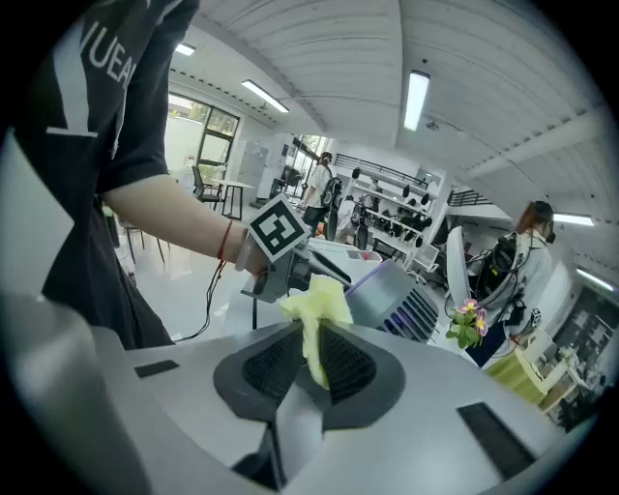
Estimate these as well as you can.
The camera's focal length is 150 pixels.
**How much distance separates the camera from the spot at <246, 200> (m)?**
4.15 m

**What's the z-distance of the spot at <291, 213> from the camera (m)?**
0.17 m

**How far back from the lens is the spot at <392, 252> (m)?**
2.77 m

**The spot at <291, 213> from the spot at <443, 281>, distance (m)?**
4.48 m

**From the camera, how far is the spot at <341, 127> (m)?**
3.08 m

